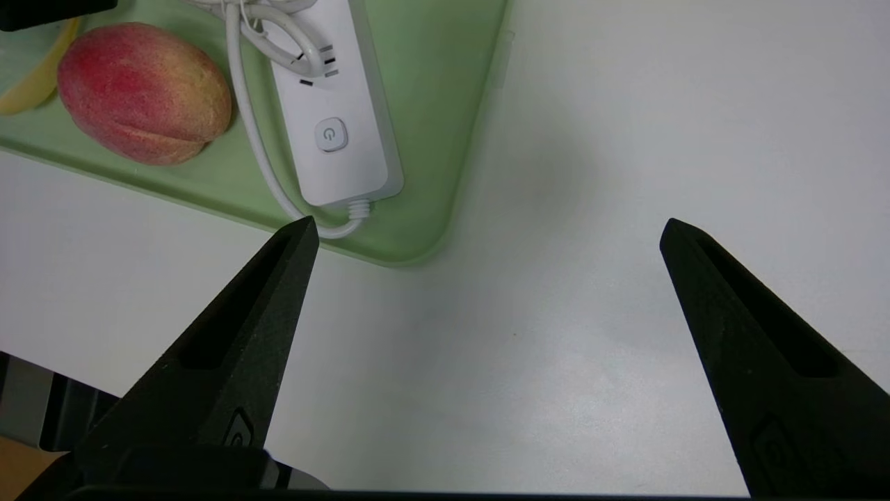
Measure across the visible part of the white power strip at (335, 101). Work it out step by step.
True span: about 5.3 cm
Edge pixels: (284, 113), (383, 91)
Apparent span = sqrt((383 - 284)^2 + (113 - 91)^2) = 101 px
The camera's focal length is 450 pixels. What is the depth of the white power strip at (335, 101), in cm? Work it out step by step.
Distance from the camera = focal length * true span / apparent span = 450 * 5.3 / 101 = 23.6 cm
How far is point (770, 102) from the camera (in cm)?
22.1
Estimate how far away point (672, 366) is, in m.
0.236
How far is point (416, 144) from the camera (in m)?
0.253
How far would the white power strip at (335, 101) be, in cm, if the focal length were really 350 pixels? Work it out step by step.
Distance from the camera = focal length * true span / apparent span = 350 * 5.3 / 101 = 18.4 cm
